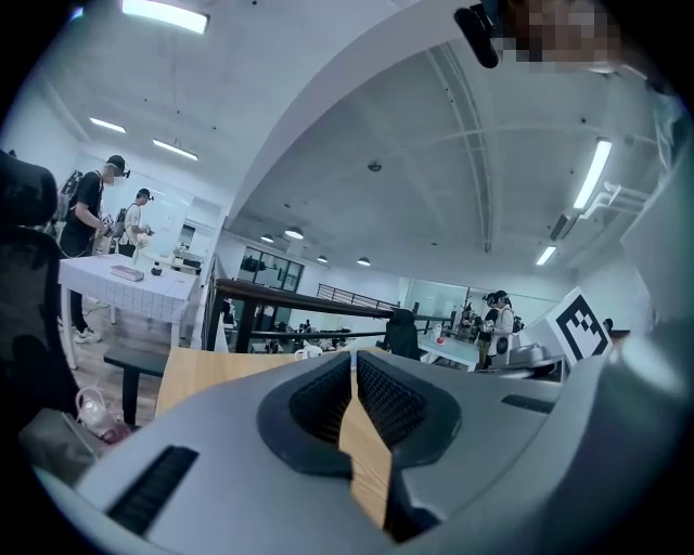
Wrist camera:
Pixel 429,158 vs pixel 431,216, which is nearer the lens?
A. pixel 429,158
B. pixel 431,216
A.

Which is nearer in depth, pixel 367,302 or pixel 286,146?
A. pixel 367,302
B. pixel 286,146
B.

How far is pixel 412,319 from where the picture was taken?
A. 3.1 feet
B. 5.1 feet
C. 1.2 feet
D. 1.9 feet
B.

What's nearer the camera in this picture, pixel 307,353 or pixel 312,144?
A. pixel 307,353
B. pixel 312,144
A.

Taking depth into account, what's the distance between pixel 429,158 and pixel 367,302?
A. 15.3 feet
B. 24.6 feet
A.

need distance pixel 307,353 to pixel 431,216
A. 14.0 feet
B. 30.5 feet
A.

